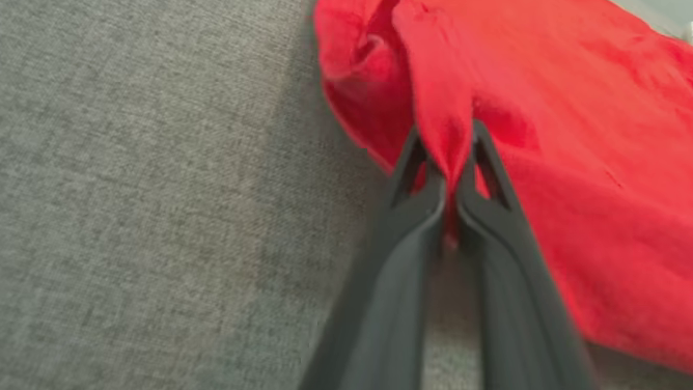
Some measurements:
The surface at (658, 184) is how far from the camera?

It's 7.6 in away.

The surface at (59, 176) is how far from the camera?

It's 4.6 in away.

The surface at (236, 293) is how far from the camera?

It's 4.8 in away.

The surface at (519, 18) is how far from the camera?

It's 8.2 in away.

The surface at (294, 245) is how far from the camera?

It's 5.2 in away.

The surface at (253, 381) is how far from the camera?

It's 4.6 in away.

